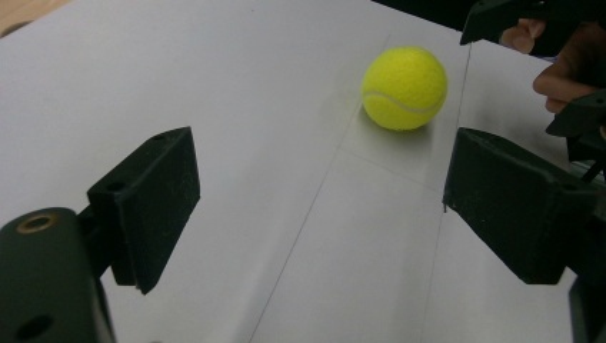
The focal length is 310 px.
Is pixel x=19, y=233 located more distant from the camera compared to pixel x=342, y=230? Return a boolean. false
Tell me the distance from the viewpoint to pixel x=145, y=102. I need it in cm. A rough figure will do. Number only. 25
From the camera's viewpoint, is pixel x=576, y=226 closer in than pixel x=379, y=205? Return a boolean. true
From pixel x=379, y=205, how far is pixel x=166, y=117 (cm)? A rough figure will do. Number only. 18
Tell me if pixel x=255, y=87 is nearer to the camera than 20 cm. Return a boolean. false
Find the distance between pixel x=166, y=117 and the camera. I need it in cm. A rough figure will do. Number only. 24
